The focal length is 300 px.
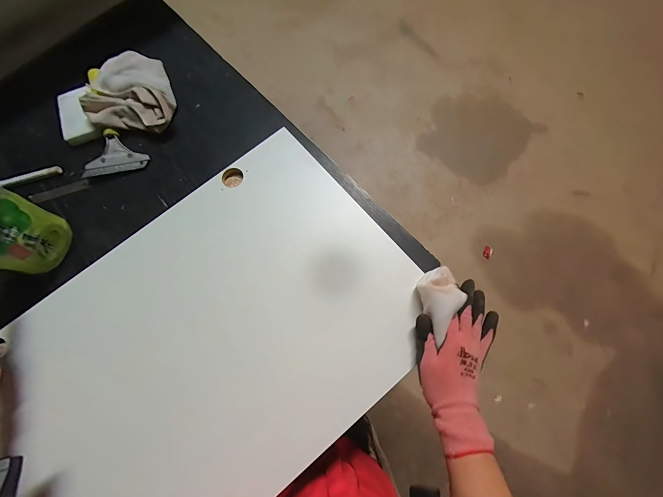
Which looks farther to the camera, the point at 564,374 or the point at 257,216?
the point at 564,374

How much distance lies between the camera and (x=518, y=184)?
4.367ft

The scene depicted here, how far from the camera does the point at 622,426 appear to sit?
1096 mm

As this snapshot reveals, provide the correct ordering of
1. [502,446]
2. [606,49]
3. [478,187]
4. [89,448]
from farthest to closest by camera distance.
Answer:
1. [606,49]
2. [478,187]
3. [502,446]
4. [89,448]

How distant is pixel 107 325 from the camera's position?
46.7 centimetres

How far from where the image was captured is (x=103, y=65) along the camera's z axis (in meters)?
0.523

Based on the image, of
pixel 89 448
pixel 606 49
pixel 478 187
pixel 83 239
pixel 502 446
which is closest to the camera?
pixel 89 448

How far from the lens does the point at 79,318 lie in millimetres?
452

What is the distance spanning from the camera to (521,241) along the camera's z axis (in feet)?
4.118

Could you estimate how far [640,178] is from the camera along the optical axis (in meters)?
1.350

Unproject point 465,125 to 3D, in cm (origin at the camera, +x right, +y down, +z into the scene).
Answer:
(63.9, -58.7, 144.7)

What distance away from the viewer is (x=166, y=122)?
522 mm

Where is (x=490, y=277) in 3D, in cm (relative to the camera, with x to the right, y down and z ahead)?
(64.0, 11.8, 122.3)

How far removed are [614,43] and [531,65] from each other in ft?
1.516

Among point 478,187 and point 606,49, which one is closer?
point 478,187

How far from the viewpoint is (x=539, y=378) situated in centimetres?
112.6

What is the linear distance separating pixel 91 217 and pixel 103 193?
45 mm

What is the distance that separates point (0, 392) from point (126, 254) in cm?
22.7

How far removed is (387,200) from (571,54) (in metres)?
1.230

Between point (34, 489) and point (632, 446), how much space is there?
5.345 ft

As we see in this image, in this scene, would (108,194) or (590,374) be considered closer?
(108,194)

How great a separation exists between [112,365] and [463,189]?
1349mm

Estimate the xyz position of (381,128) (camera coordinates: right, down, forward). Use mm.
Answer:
(240, -575, 1457)
